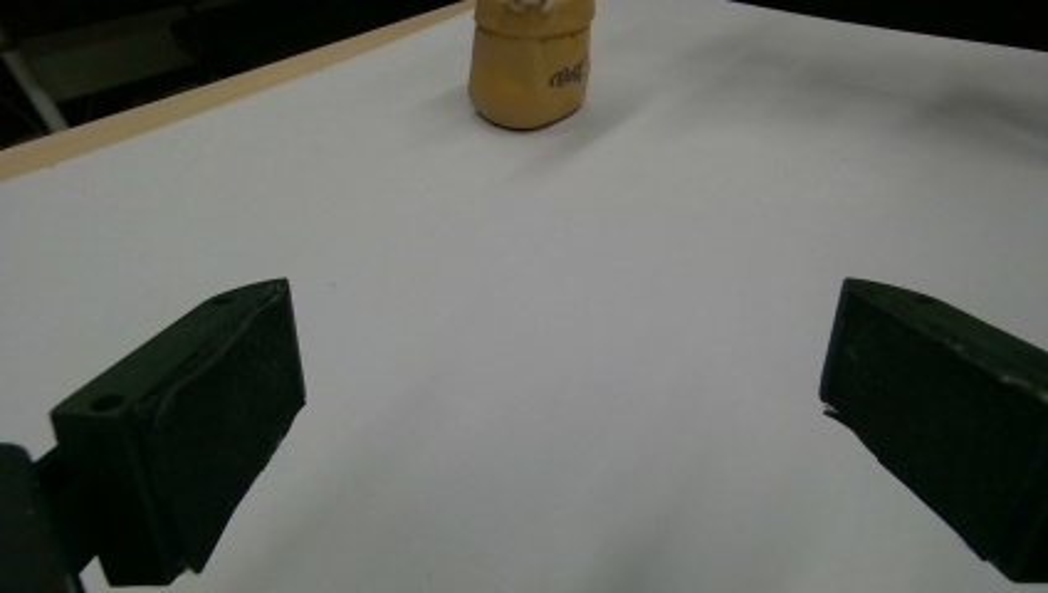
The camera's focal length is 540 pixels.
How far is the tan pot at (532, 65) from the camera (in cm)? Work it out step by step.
Physical size ≈ 7.6 cm
Edge pixels: (473, 58), (588, 68)
Apparent size = sqrt((588 - 473)^2 + (68 - 58)^2) = 115 px
Depth = focal length * physical size / apparent size = 540 * 7.6 / 115 = 35.7 cm
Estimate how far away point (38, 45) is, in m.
1.222
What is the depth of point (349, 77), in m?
0.427
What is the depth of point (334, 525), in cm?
16.9
